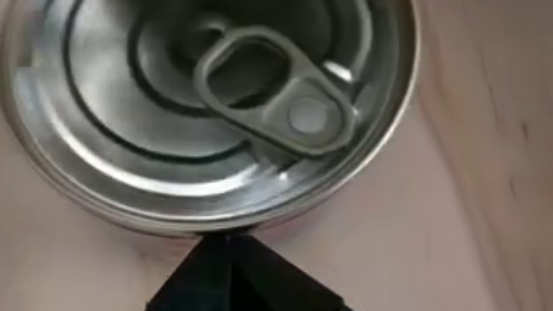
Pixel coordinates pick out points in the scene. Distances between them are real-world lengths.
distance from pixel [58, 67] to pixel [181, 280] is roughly 6.1 centimeters
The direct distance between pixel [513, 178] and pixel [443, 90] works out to 2.9 centimeters.
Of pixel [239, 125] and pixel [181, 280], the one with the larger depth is pixel [239, 125].
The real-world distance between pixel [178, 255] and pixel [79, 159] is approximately 4.7 centimeters.
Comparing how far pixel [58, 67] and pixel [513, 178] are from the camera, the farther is pixel [513, 178].
